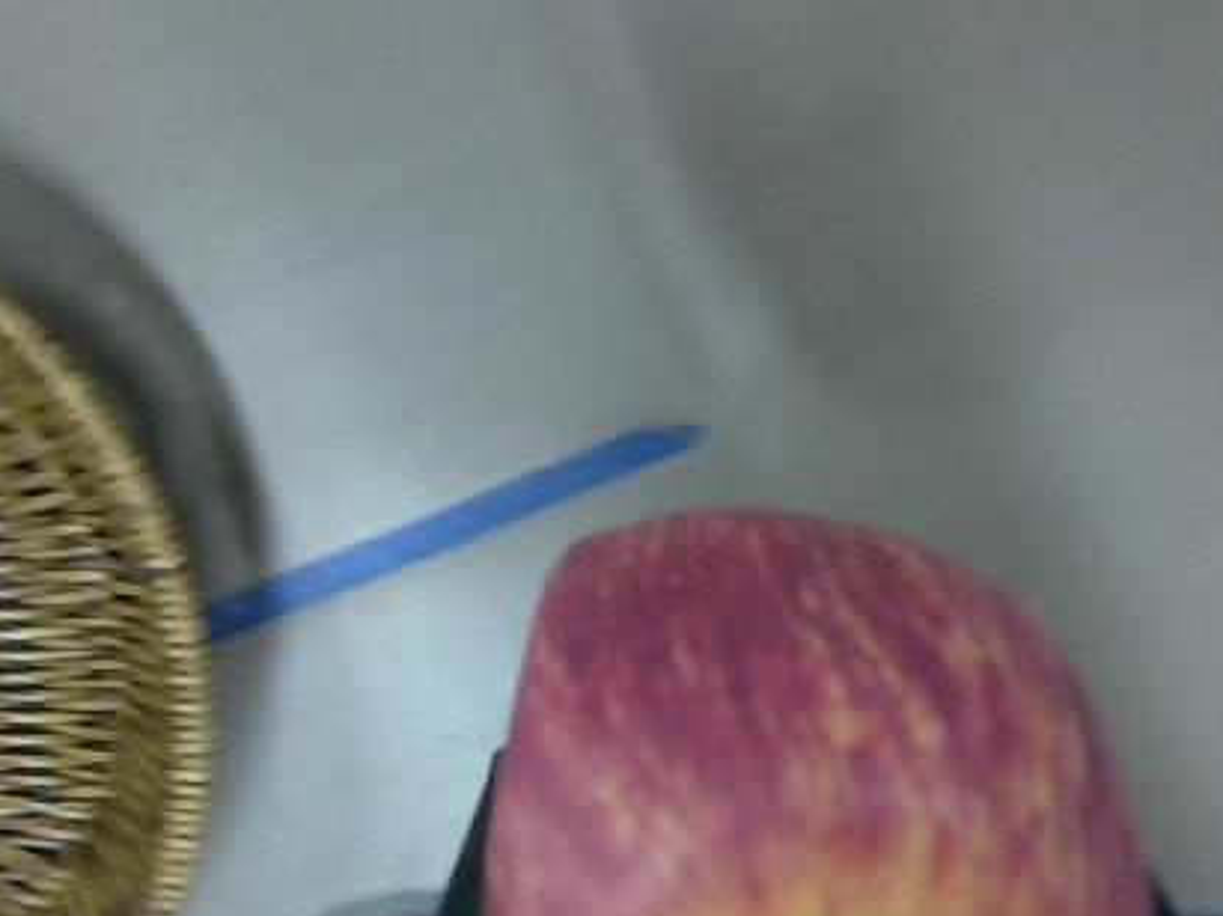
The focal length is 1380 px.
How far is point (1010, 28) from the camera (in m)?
0.31
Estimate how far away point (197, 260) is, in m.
0.32
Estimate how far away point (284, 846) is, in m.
0.34
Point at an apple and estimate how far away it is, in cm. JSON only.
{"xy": [813, 831], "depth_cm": 10.9}
